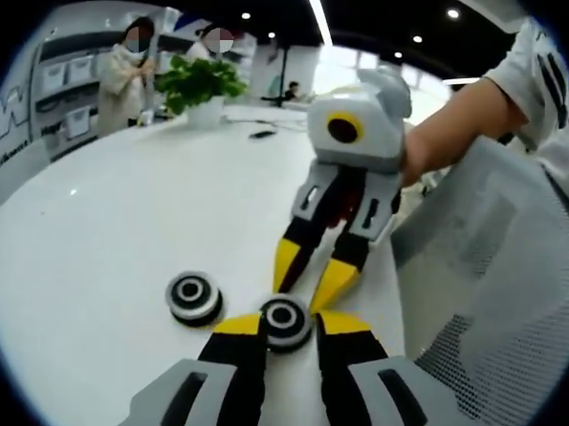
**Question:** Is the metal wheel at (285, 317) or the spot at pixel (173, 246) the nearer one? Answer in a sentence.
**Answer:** Measured from the camera, the closer of the metal wheel at (285, 317) and the spot at pixel (173, 246) is the metal wheel at (285, 317).

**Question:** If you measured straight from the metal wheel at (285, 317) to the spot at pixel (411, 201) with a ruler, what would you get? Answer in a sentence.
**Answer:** The actual distance between the metal wheel at (285, 317) and the spot at pixel (411, 201) is close to 246.0 cm.

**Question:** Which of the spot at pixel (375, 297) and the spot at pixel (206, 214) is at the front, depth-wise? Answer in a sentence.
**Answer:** Of the spot at pixel (375, 297) and the spot at pixel (206, 214), the lower depth value goes to the spot at pixel (375, 297).

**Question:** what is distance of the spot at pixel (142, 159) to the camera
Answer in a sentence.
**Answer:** The camera sees the spot at pixel (142, 159) at a depth of 39.5 cm.

